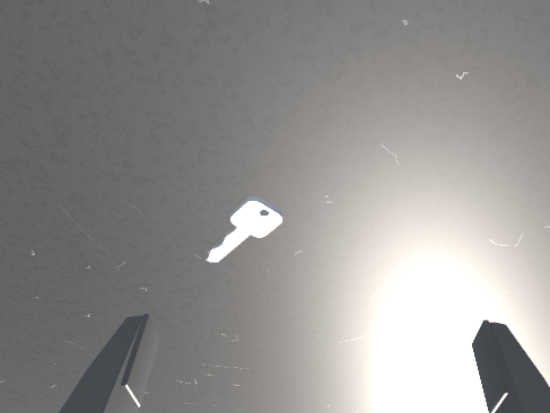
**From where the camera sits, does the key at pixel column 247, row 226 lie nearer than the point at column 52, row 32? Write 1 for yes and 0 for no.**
0

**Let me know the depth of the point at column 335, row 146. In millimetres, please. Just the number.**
177

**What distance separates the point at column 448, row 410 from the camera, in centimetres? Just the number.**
34.1

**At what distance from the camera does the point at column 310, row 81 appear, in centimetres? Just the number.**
15.9

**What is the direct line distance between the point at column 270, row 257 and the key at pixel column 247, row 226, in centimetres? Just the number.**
2.7

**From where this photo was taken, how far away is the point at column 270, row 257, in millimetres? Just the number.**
226

